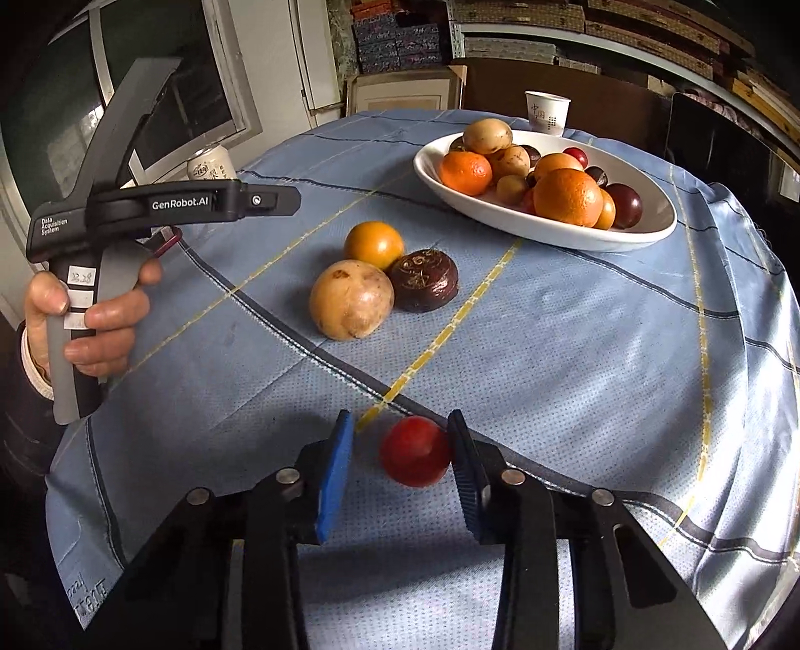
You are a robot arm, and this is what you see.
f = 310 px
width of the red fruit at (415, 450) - 1.0 inches.
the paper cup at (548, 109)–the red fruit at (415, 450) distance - 19.2 inches.
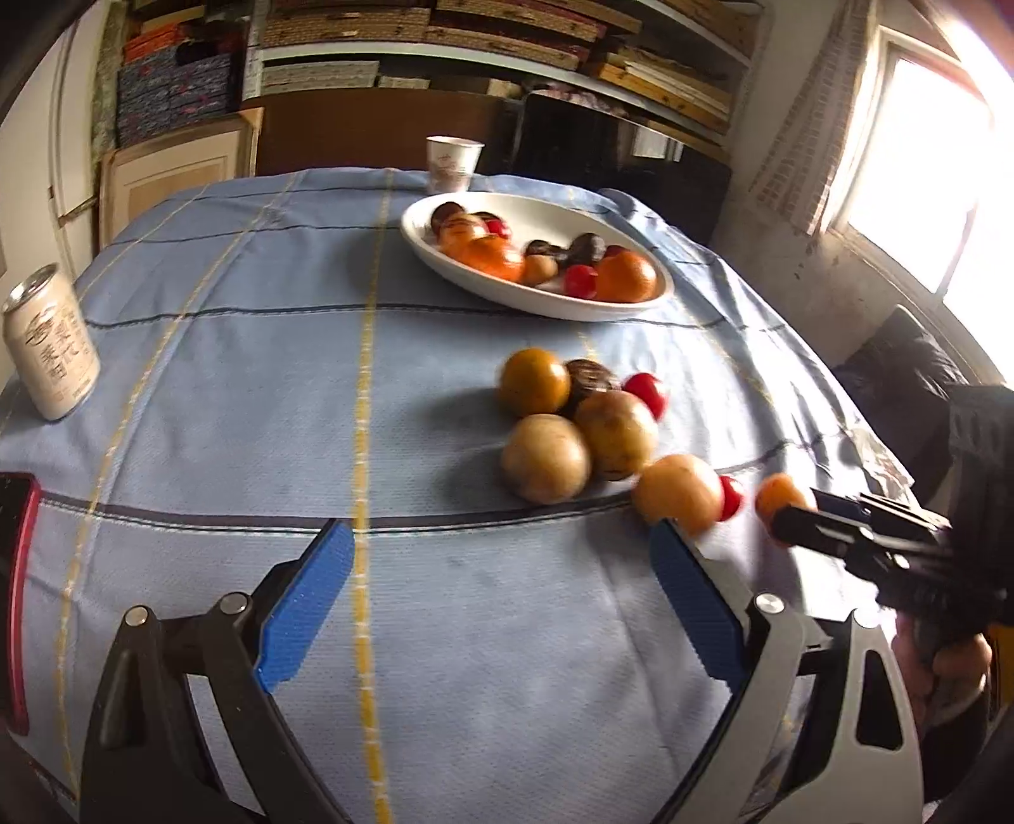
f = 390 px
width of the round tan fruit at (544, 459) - 1.5 inches.
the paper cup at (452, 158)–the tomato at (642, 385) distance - 16.0 inches.
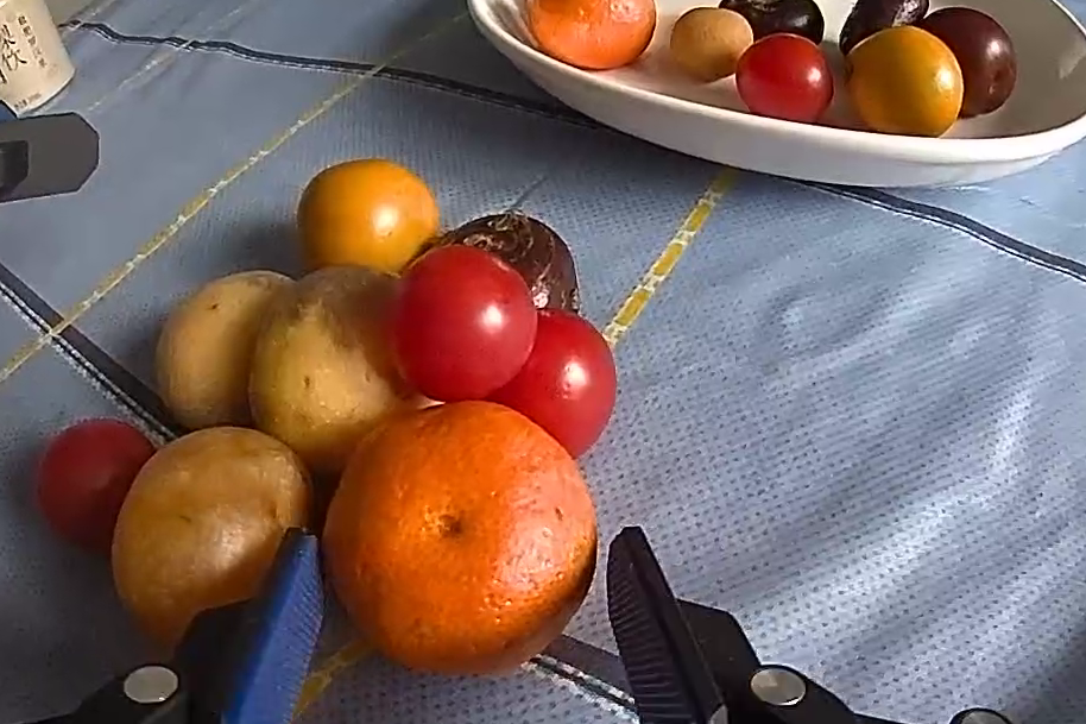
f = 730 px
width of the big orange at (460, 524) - 1.7 inches.
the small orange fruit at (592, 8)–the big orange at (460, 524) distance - 7.4 inches.
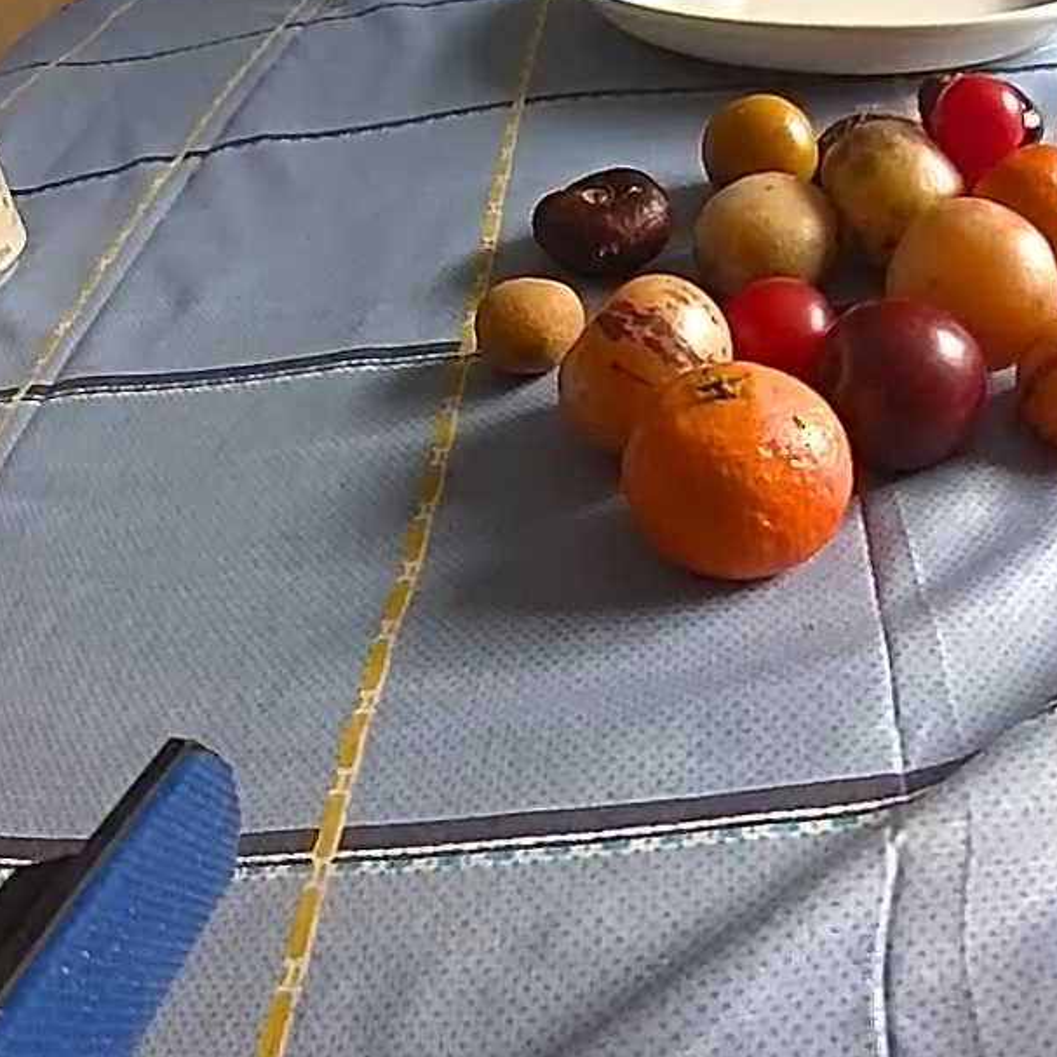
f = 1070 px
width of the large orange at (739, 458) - 1.7 inches.
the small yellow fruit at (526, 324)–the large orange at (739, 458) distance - 3.8 inches.
